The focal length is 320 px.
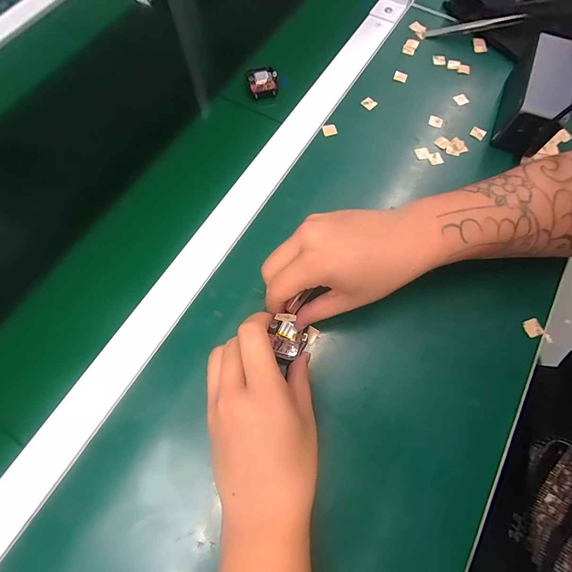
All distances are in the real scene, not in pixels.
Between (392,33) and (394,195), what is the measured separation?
0.28m

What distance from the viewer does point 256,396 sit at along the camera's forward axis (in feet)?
0.67

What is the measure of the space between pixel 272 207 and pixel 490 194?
0.644 feet

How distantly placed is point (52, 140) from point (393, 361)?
3.599 feet

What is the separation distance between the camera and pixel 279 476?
199 mm

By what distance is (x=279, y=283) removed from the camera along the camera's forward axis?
23.7cm

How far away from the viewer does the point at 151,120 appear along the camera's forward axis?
981mm

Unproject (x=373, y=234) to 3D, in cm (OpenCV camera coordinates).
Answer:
(6.2, -3.7, 23.1)

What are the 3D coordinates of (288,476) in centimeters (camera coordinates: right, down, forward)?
(0.2, 11.8, 19.9)

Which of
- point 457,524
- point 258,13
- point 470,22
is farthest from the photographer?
point 258,13

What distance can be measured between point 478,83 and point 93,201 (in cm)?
110.1

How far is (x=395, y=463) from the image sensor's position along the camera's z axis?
26.7 cm

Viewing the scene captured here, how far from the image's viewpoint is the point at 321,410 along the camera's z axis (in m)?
0.28

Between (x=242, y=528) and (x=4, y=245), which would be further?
(x=4, y=245)

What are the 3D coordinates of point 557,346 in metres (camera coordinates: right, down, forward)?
(0.891, 0.198, 1.056)

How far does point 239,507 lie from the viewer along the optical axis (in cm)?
20.2

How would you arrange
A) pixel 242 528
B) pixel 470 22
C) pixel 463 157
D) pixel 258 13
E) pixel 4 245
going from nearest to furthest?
pixel 242 528 < pixel 463 157 < pixel 470 22 < pixel 4 245 < pixel 258 13

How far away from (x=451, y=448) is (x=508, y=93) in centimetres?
43.8

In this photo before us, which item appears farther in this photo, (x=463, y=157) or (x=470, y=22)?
(x=470, y=22)

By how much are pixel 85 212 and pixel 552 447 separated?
1.25 metres

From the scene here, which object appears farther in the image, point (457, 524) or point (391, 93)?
point (391, 93)

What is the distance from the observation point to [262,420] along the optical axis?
0.20m

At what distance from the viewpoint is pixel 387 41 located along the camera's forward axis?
17.34 inches
